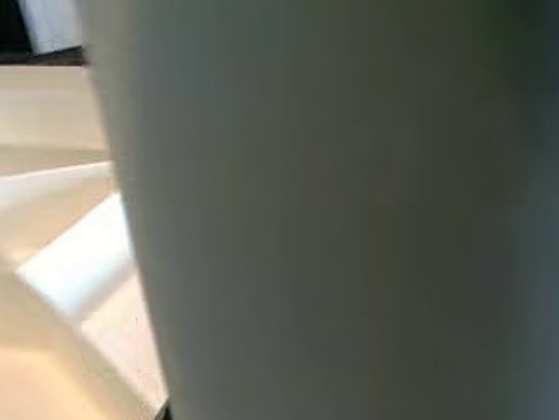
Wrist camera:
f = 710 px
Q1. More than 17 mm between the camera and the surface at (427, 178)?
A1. yes

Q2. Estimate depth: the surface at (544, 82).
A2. 40 mm

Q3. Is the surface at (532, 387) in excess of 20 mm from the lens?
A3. yes

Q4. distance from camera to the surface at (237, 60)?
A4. 45 mm

